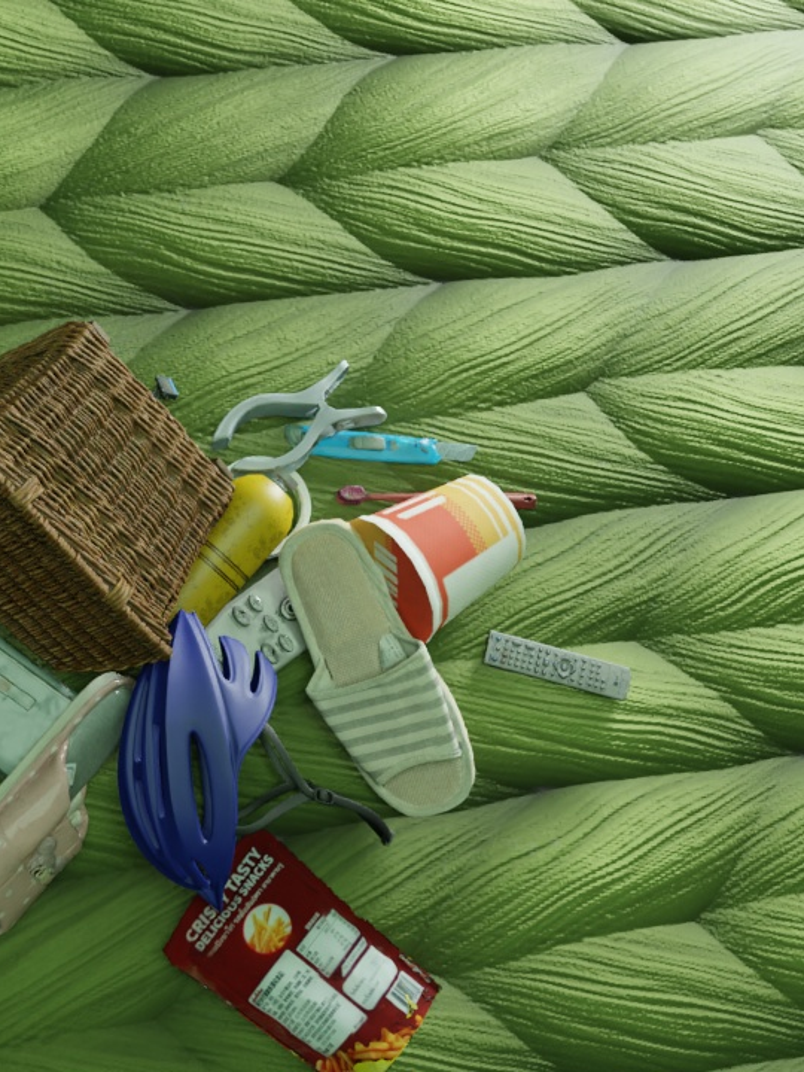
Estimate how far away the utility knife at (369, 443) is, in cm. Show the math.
Edges: (285, 437), (472, 458)
Actual size across the view ≈ 17.6 cm
Size in pixels = √((472 − 285)² + (458 − 437)²) = 188 px
Focal length ≈ 1370 px
Distance from the camera = focal length × actual size / size in pixels = 1370 × 17.6 / 188 = 128.3 cm
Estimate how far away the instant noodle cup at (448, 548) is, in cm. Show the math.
Edges: (385, 583), (518, 512)
Actual size across the view ≈ 13.3 cm
Size in pixels = √((518 − 385)² + (583 − 512)²) = 151 px
Distance from the camera = focal length × actual size / size in pixels = 1370 × 13.3 / 151 = 120.7 cm
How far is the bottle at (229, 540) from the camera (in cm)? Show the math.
Edges: (275, 478), (205, 623)
Actual size across the view ≈ 14.0 cm
Size in pixels = √((275 − 205)² + (623 − 478)²) = 161 px
Distance from the camera = focal length × actual size / size in pixels = 1370 × 14.0 / 161 = 119.1 cm
